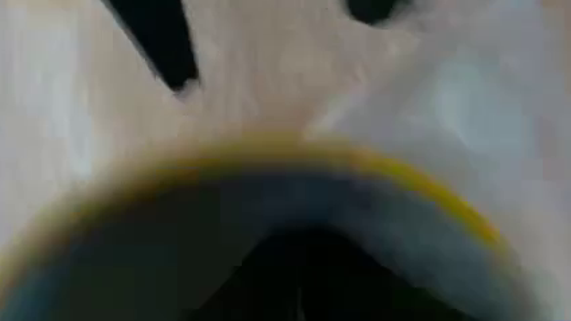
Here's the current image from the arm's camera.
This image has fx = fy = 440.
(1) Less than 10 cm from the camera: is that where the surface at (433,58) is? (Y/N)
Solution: N
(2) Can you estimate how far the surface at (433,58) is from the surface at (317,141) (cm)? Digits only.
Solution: 5.0
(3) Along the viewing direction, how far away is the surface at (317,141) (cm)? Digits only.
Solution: 15.4
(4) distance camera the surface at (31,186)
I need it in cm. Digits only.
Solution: 14.7
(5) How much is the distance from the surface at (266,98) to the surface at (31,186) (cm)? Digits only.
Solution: 8.7
